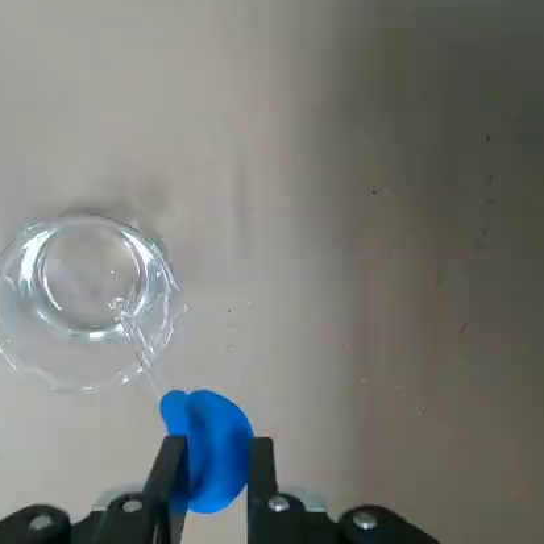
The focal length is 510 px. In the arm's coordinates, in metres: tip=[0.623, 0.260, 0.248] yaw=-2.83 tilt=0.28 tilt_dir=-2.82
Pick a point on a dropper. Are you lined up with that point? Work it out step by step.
Dropper: at (142, 347)
Spot straight below the gripper: (221, 461)
Error right in the image ≈ -0.006 m
Error up in the image ≈ -0.020 m, after correcting for the viewing angle (in raw pixels, the point is above the landing spot)
Image right, in the arm's axes = (cos(yaw), sin(yaw)) = (cos(-2.83), sin(-2.83)) = (-0.952, -0.307)
Image up, in the arm's axes = (-sin(yaw), cos(yaw)) = (0.307, -0.952)
Move = error right × image right + error up × image up = -0.006 × (-0.952, -0.307) + (-0.020) × (0.307, -0.952) = (0.000, 0.021) m
Target = tip + move = (0.623, 0.260) + (0.000, 0.021) = (0.623, 0.281) m
Distance to move = √(0.000² + 0.021²) = 0.021 m
Lined up (within 0.02 m)? 0.021 ≥ 0.02, so no
